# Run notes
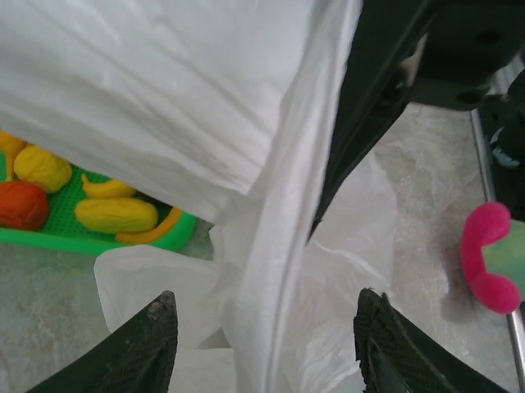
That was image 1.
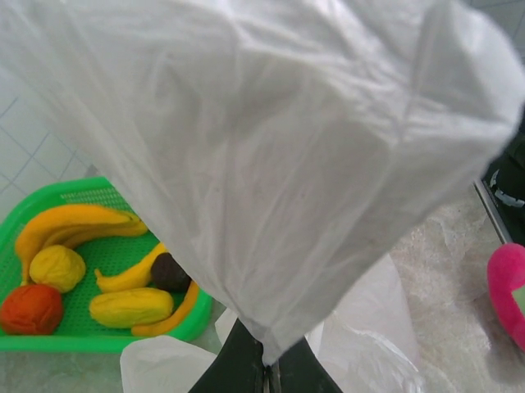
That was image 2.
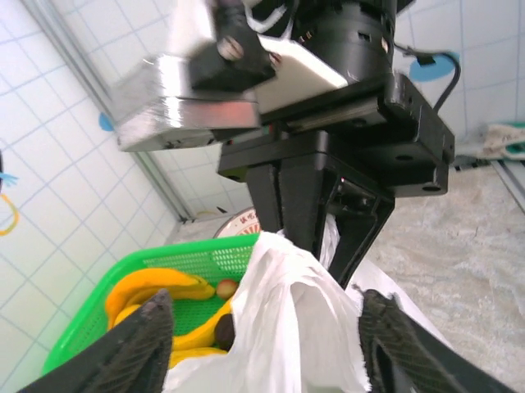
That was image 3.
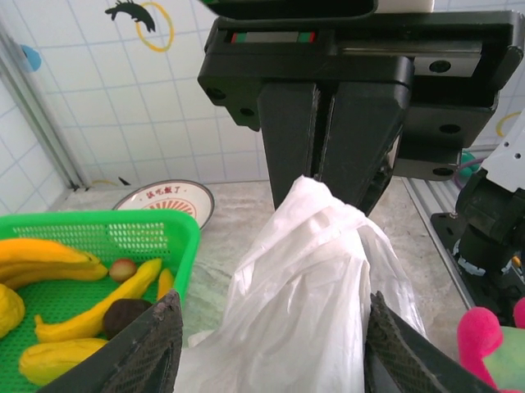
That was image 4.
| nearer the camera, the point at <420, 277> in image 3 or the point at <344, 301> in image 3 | the point at <344, 301> in image 3 |
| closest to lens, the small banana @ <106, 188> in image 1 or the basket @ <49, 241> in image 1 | the basket |
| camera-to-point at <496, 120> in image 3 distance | 24.4 in |
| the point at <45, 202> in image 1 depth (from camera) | 18.6 in |
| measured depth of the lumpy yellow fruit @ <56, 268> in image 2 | 18.6 in |
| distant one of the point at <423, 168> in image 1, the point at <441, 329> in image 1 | the point at <423, 168> in image 1 |
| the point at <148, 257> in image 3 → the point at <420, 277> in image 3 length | 18.9 in |
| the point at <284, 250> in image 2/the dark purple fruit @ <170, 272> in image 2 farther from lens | the dark purple fruit @ <170, 272> in image 2 |
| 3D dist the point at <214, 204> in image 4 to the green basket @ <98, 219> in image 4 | 8.5 in |
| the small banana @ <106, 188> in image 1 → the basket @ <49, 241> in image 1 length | 4.6 in |
